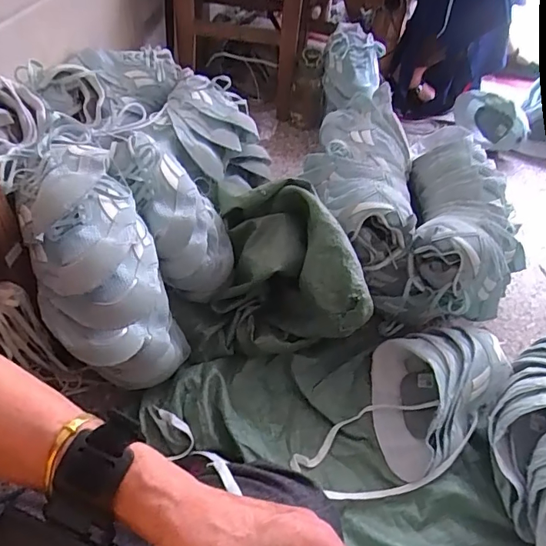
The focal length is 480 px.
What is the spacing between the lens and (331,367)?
912 millimetres

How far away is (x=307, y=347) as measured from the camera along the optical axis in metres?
0.922

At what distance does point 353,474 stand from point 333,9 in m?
1.740

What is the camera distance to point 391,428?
2.729 feet

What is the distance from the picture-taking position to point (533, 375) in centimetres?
82.6

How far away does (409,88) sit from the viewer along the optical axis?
1.601 meters

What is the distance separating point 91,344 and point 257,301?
0.328 m

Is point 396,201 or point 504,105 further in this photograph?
point 504,105

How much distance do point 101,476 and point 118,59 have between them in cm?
127.9

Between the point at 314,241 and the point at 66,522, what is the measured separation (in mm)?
595

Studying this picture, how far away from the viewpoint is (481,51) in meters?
1.409

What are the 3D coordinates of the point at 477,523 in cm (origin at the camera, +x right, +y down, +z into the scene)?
(31.7, 38.9, 74.4)

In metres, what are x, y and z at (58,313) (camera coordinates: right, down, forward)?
(-0.293, 0.055, 0.654)

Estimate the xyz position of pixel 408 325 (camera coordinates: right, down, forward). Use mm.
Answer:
(272, 105, 958)

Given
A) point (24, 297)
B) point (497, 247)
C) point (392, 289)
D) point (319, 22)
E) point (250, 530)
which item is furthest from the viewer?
point (319, 22)

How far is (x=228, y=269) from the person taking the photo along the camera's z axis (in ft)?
3.040

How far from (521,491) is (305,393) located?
0.365 metres

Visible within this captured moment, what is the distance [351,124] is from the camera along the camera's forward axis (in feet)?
3.339

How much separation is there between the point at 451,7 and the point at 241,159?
0.746m

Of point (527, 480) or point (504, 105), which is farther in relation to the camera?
point (504, 105)

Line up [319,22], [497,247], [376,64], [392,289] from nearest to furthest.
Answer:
1. [497,247]
2. [392,289]
3. [376,64]
4. [319,22]

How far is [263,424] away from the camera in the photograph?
0.849 m

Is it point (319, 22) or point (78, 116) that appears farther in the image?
point (319, 22)
